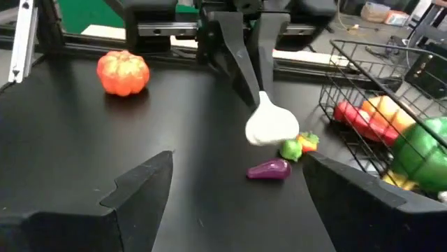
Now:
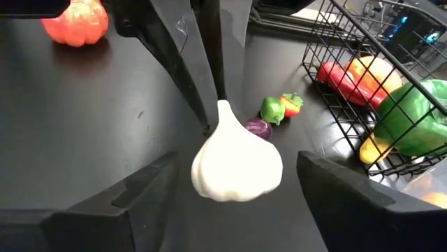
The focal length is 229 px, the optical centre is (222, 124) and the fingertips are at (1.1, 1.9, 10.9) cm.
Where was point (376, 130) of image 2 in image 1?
[392, 166]
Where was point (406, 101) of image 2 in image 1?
[414, 138]
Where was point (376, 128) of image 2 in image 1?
[392, 164]
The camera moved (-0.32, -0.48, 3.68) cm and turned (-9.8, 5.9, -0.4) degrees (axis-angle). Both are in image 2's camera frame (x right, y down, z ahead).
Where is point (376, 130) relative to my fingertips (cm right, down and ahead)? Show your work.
Same point in image 1: (392, 166)
Lens distortion: small
Without the rotation = (392, 166) rotated by (9.8, -5.9, 0.4) degrees = (355, 126)
Parallax in x = 355 - 376 = -21 px
Pixels from centre = 355 - 222 = 133 px
Depth = (focal length * move right - pixels from centre * move ahead) / parallax = (229 * (-0.32) - 133 * 3.68) / (-21) = (-73.28 - 489.44) / (-21) = -562.72 / (-21) = 26.8 cm
Right of the camera ~ 18.2 cm
Down from the camera ~ 0.7 cm
From the fingertips = (right, down, depth) - fingertips = (18.2, 0.7, 26.8) - (1.1, 1.9, 10.9) = (17.1, -1.2, 15.9) cm
Between the fingers? no
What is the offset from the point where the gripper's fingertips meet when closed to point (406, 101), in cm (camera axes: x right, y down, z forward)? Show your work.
Same point in image 1: (414, 138)
Lens distortion: small
Without the rotation = (414, 138) rotated by (9.8, -5.9, 0.4) degrees = (378, 100)
Parallax in x = 378 - 406 = -28 px
Pixels from centre = 378 - 222 = 156 px
Depth = (focal length * move right - pixels from centre * move ahead) / parallax = (229 * (-0.32) - 156 * 3.68) / (-28) = (-73.28 - 574.08) / (-28) = -647.36 / (-28) = 23.1 cm
Right of the camera ~ 18.8 cm
Down from the camera ~ -2.4 cm
From the fingertips = (right, down, depth) - fingertips = (18.8, -2.4, 23.1) - (1.1, 1.9, 10.9) = (17.7, -4.3, 12.2) cm
Between the fingers? no
